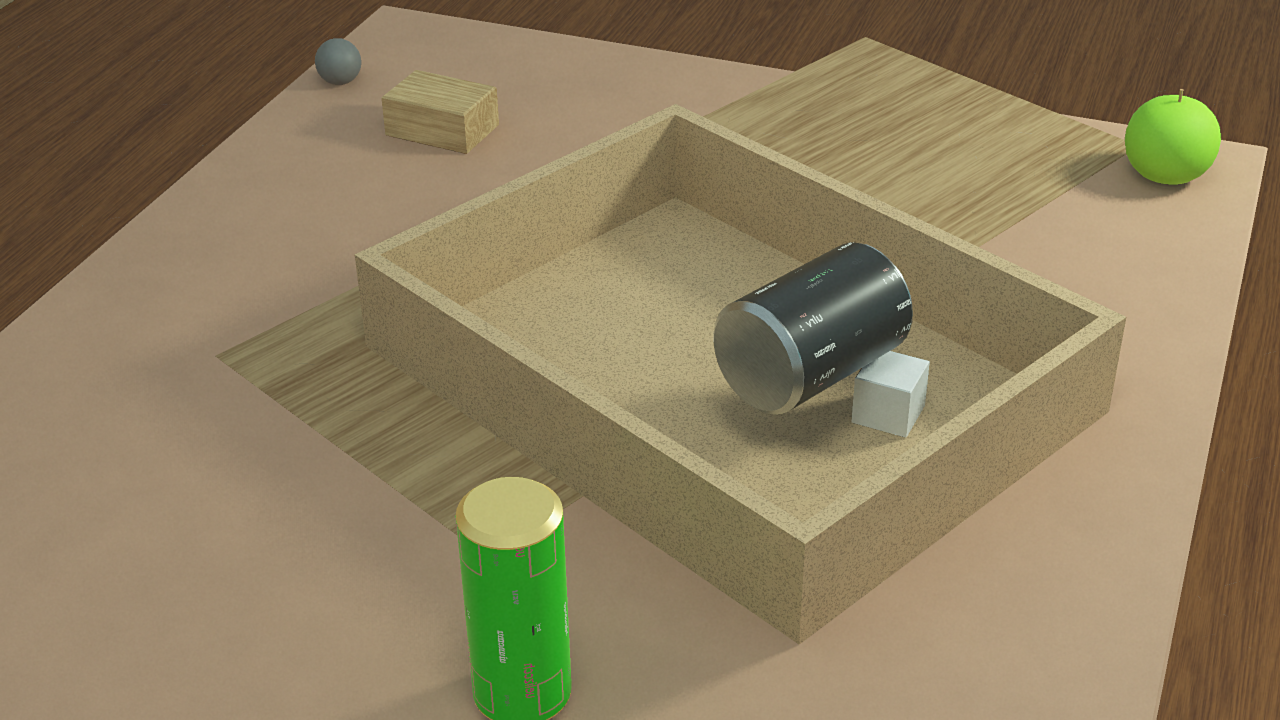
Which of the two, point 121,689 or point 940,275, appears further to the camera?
point 940,275

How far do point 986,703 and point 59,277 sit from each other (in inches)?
78.22

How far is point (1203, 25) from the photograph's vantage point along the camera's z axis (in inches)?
127.71

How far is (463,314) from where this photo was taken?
1.107 m

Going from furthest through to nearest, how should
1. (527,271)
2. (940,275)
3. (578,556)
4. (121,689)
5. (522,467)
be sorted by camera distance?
(527,271) > (940,275) > (522,467) > (578,556) > (121,689)

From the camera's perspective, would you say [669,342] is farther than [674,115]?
No

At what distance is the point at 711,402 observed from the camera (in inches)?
45.24

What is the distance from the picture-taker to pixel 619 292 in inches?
49.39

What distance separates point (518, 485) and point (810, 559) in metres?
0.170

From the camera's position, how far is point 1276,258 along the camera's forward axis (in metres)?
2.604

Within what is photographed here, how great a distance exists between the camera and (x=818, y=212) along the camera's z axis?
49.11 inches

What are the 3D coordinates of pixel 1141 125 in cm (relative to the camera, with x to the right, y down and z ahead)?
(38.4, -18.0, 134.6)

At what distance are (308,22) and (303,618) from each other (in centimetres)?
246.9

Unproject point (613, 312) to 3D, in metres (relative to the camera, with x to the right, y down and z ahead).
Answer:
(-0.019, -0.033, 1.234)

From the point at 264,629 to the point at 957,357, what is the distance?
0.494 metres

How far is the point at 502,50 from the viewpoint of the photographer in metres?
1.577

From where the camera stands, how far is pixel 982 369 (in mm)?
1175
